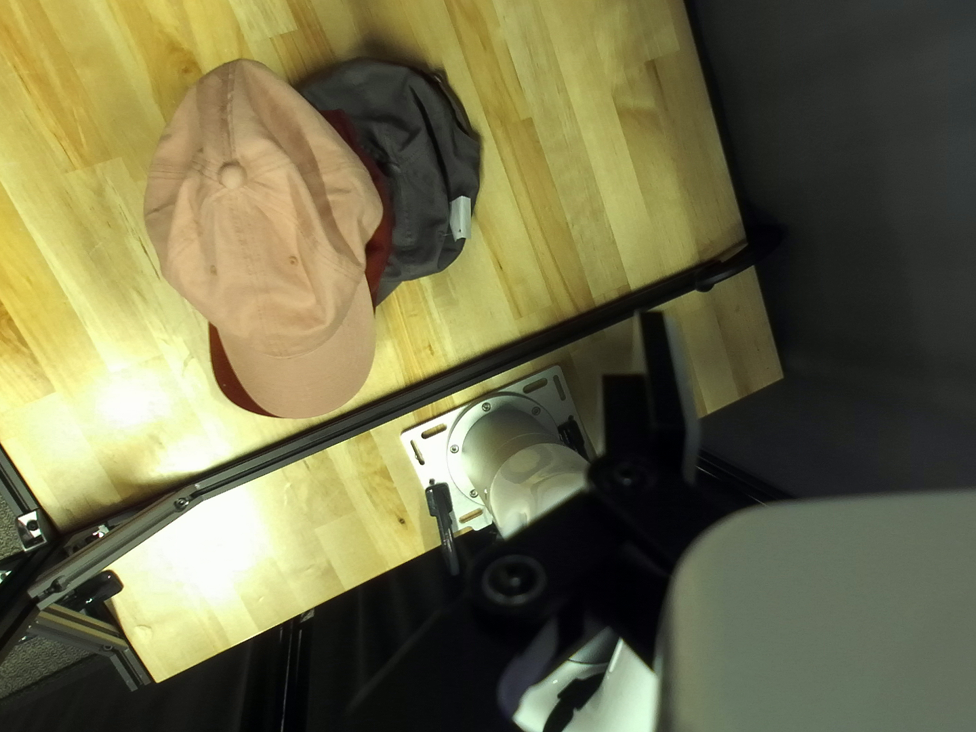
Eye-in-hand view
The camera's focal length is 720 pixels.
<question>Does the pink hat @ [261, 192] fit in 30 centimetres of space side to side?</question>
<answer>Yep.</answer>
